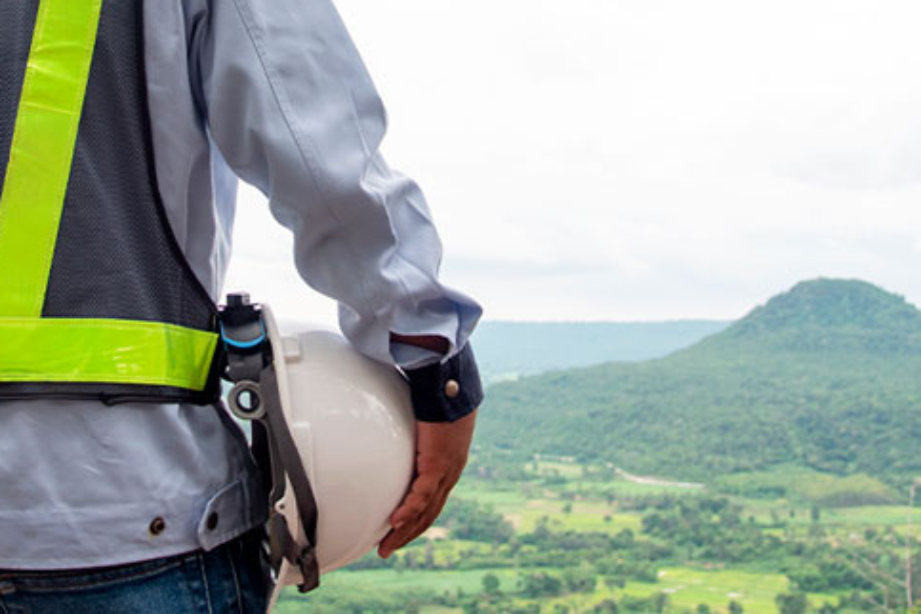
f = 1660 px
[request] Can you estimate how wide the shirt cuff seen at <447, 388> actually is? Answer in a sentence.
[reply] Edge to edge, the shirt cuff seen at <447, 388> spans 7 centimetres.
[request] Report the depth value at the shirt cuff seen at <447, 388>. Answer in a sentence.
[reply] The picture puts the shirt cuff seen at <447, 388> at a depth of 159 centimetres.
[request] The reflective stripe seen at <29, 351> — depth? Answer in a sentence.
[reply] In camera coordinates, the reflective stripe seen at <29, 351> has a depth of 148 centimetres.
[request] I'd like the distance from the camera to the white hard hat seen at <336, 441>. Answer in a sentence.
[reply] Looking through the camera, the white hard hat seen at <336, 441> is about 160 centimetres away.
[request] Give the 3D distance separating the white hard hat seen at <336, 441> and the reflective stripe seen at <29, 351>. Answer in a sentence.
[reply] The distance of the white hard hat seen at <336, 441> from the reflective stripe seen at <29, 351> is about 31 centimetres.
